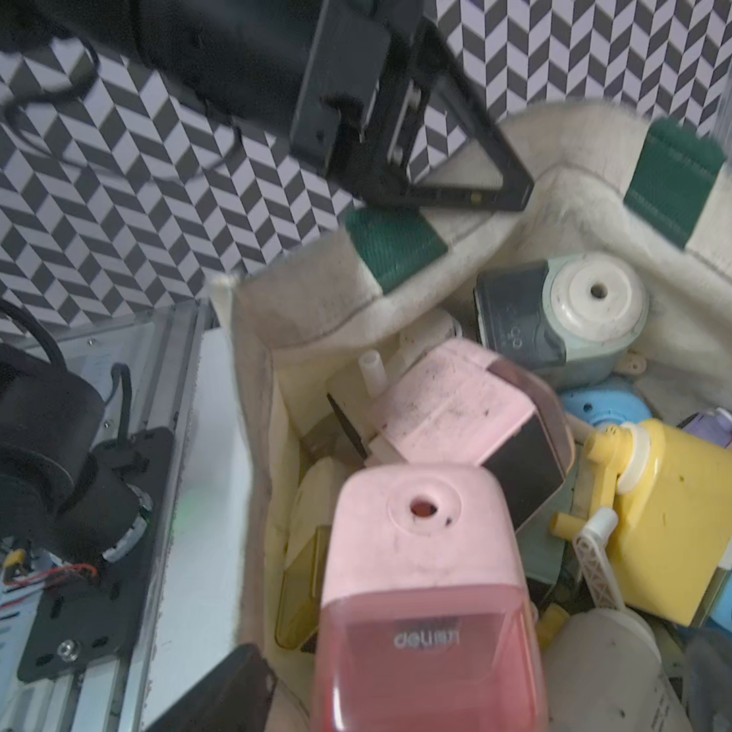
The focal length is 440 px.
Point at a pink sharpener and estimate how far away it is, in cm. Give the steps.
Location: (430, 693)
Endpoints: (319, 626), (532, 626)
Size in pixels = 532 - 319 = 213 px
Physical size ~ 5.7 cm
Distance from the camera = focal length * physical size / size in pixels = 440 * 5.7 / 213 = 11.8 cm
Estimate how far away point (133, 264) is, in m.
0.52
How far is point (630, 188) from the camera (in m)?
0.21
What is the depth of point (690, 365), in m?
0.25
